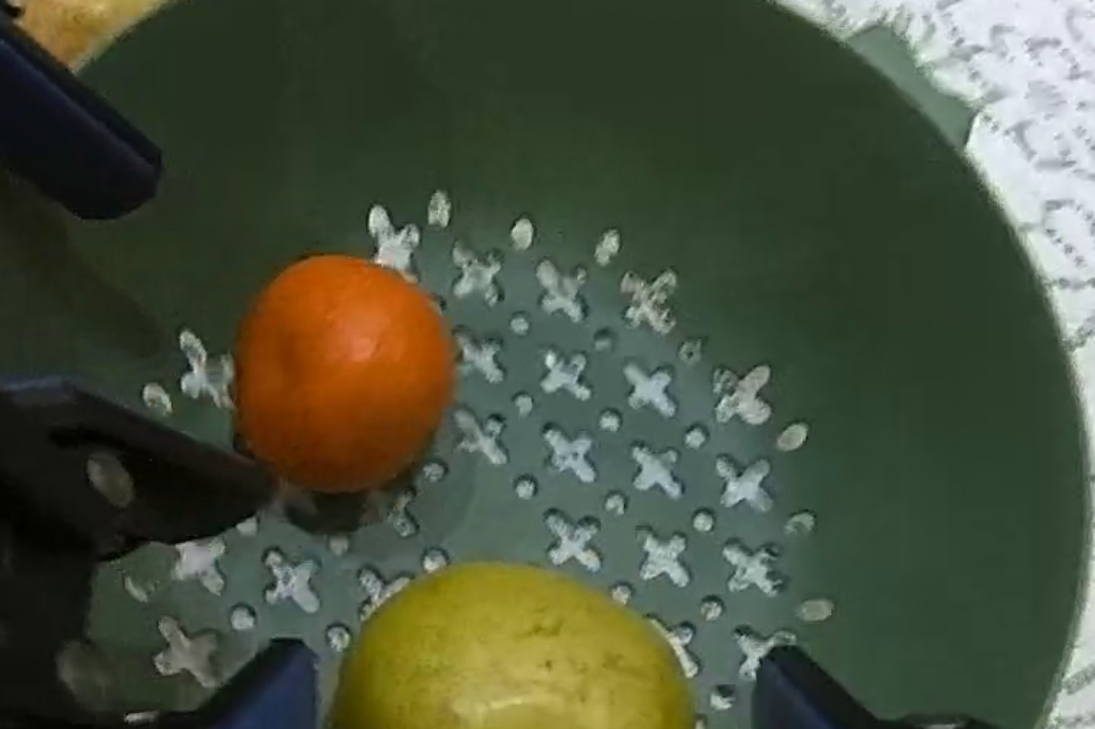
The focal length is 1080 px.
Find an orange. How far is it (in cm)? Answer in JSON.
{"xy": [342, 353], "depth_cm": 19.7}
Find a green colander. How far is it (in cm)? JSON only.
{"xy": [767, 385], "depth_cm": 25.2}
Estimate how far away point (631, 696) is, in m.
0.16
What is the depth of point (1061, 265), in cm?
29.8
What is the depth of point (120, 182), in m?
0.17
